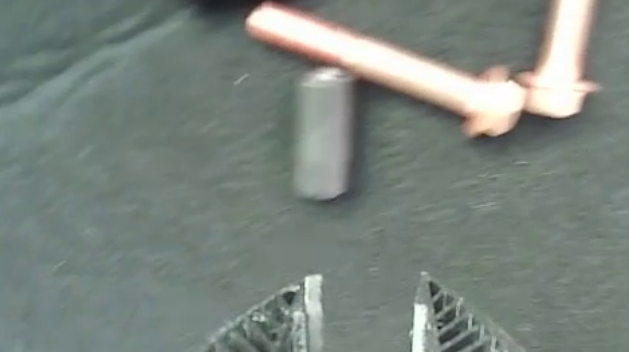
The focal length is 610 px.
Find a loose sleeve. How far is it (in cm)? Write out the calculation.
Pixel: (323, 133)
Edge pixels: (324, 67), (324, 201)
Span in pixels = 201 - 67 = 134 px
Real span ≈ 3.9 cm
Depth = focal length × real span / span in pixels = 610 × 3.9 / 134 = 17.8 cm
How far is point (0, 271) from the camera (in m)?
0.195
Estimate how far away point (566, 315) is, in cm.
19.4
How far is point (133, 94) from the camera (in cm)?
17.0
